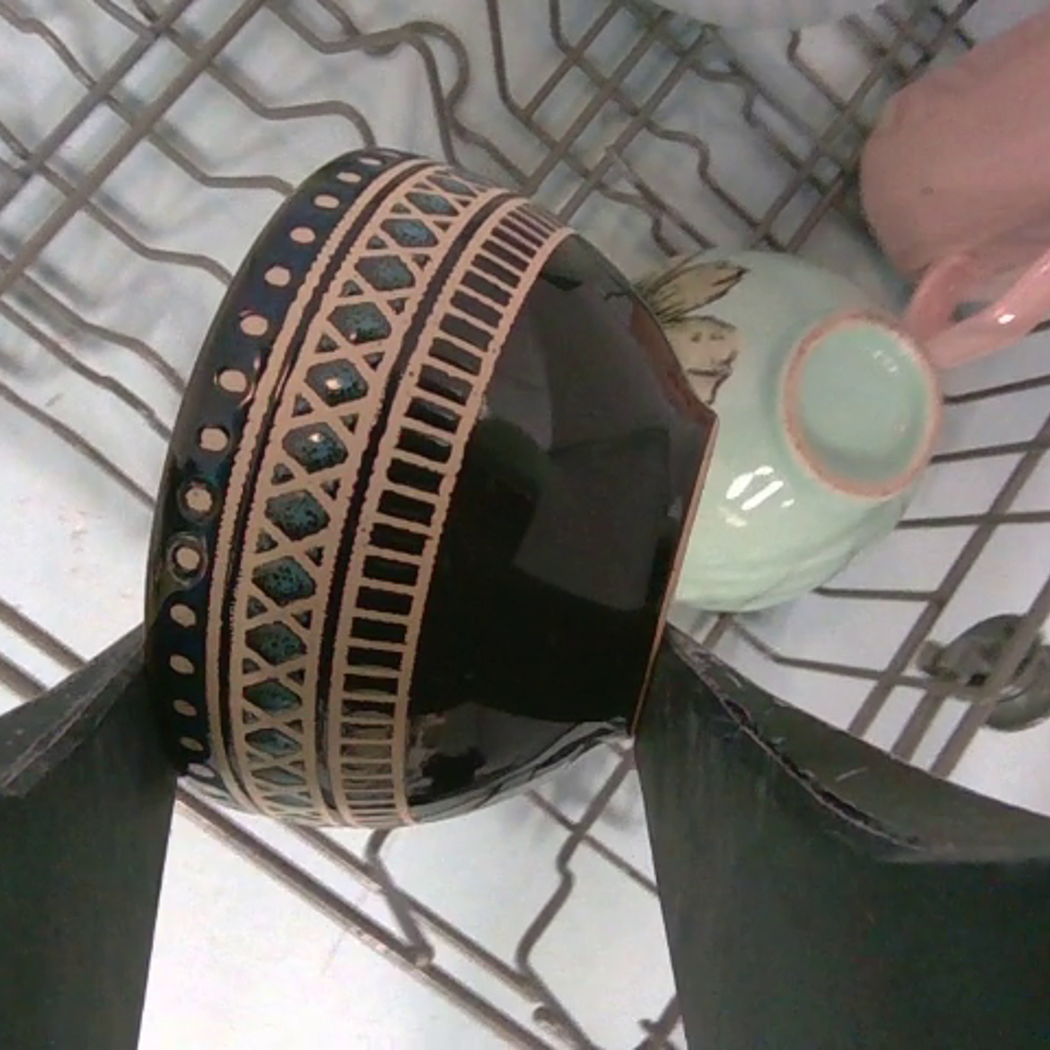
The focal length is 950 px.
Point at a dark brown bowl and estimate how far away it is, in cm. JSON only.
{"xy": [447, 427], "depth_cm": 10.8}
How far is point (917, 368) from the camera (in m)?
0.259
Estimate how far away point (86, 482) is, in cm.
28.1
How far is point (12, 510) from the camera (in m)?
0.276
